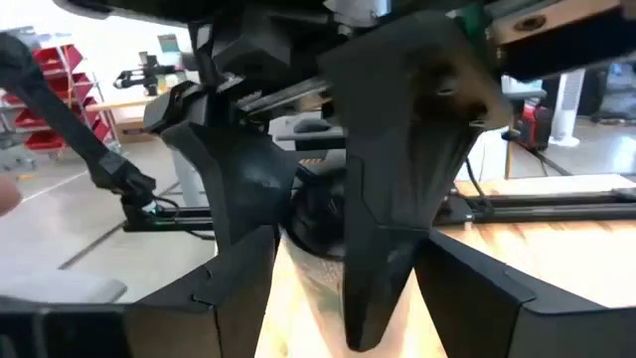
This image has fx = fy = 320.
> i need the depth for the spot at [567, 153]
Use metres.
2.886 metres from the camera.
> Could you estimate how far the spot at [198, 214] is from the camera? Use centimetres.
69.5 centimetres, roughly.
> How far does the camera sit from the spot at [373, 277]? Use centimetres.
I'd estimate 9.0 centimetres.
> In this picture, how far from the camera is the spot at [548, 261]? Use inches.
The spot at [548, 261] sits about 18.1 inches away.
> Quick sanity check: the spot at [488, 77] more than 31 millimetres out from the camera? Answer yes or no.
Yes
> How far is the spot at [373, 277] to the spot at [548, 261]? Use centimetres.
approx 49.9 centimetres
